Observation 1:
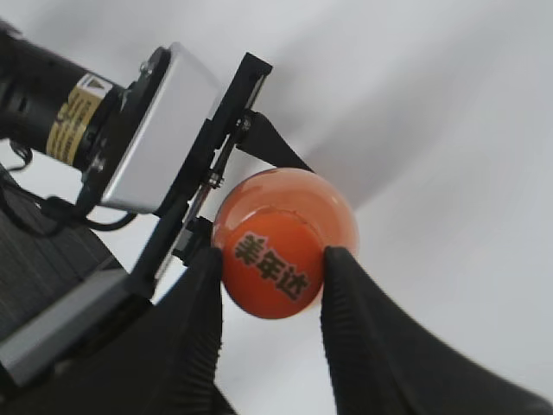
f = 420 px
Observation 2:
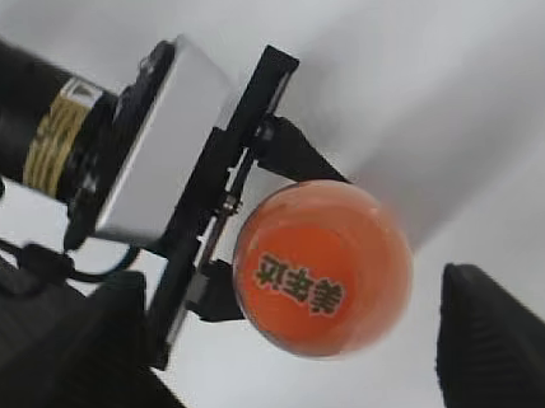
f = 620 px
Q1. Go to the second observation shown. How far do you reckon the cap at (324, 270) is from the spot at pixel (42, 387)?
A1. around 8.1 centimeters

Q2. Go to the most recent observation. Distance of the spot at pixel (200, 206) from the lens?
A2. around 27.5 centimeters

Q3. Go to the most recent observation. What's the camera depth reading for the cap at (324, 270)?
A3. around 15.0 centimeters

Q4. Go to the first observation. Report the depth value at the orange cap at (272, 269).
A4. around 11.2 centimeters

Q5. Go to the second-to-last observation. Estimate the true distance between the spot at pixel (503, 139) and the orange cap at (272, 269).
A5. around 28.9 centimeters

